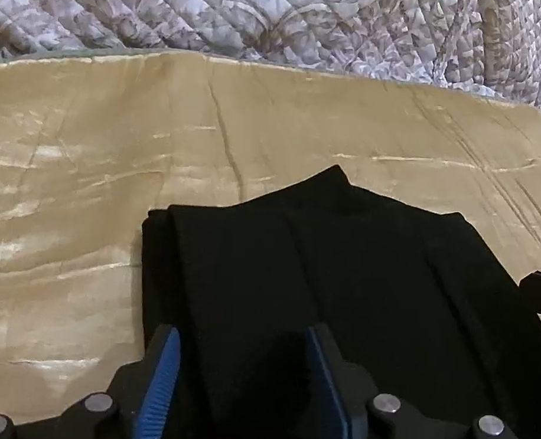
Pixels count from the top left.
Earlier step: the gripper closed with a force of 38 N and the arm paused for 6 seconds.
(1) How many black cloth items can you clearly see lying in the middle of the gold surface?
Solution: There is one black cloth item lying there.
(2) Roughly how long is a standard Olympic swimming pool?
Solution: An Olympic swimming pool is 50 metres long.
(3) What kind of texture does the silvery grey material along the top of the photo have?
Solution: Quilted and wrinkled
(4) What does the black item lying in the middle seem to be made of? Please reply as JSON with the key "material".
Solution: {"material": "fabric"}
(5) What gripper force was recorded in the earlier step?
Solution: 38 N
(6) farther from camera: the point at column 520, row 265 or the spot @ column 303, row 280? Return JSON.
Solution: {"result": "point at column 520, row 265"}
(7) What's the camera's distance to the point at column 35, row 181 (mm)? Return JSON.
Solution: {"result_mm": 199}
